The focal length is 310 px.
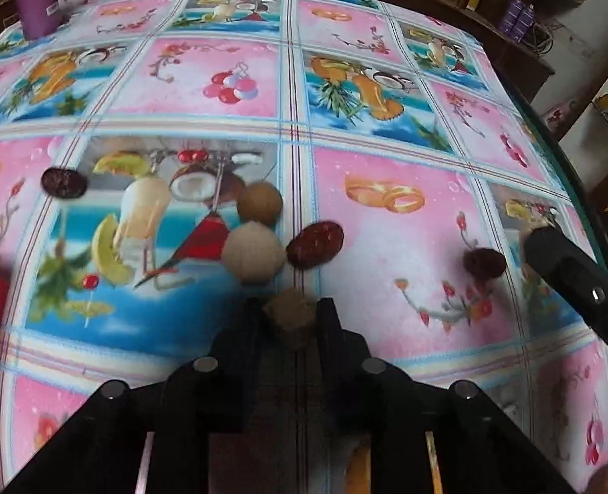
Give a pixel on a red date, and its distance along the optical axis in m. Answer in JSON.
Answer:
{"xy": [315, 244], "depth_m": 0.137}

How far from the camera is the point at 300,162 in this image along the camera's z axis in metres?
0.175

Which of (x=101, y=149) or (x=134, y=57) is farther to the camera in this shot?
(x=134, y=57)

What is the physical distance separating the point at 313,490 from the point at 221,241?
0.120 metres

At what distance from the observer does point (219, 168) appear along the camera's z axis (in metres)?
0.161

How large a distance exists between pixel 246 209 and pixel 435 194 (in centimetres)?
12.7

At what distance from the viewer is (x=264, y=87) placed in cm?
20.6

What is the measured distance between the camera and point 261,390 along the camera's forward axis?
0.373ft

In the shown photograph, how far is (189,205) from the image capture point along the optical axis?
14.6 centimetres

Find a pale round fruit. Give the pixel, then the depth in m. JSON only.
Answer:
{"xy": [253, 254], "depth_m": 0.122}

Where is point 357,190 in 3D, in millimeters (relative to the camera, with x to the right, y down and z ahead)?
(31, -33, 175)

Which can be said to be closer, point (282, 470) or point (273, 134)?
point (282, 470)

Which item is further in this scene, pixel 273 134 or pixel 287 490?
pixel 273 134

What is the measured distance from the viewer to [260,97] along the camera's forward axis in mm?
199

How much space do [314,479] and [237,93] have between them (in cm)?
23.3

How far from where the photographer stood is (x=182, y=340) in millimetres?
116

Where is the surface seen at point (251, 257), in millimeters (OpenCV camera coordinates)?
(-21, 4, 122)

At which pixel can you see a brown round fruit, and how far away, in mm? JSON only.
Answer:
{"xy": [259, 202], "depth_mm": 139}

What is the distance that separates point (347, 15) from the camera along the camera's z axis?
0.316 m

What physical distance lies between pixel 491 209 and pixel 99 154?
271 millimetres
